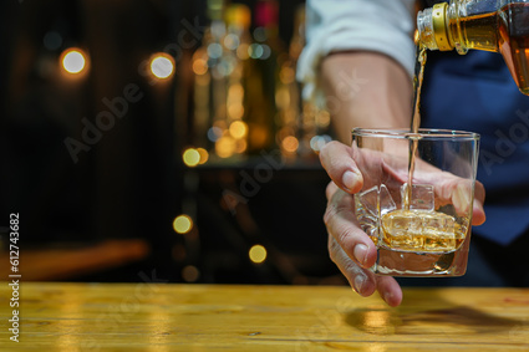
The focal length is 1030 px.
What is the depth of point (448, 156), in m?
0.640
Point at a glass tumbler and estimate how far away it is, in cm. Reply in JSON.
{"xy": [417, 198], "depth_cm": 65.2}
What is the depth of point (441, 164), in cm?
64.2
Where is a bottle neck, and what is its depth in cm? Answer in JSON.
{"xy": [459, 25], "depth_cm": 65.7}
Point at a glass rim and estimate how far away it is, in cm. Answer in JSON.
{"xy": [417, 136], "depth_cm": 63.4}
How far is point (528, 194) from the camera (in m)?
0.896
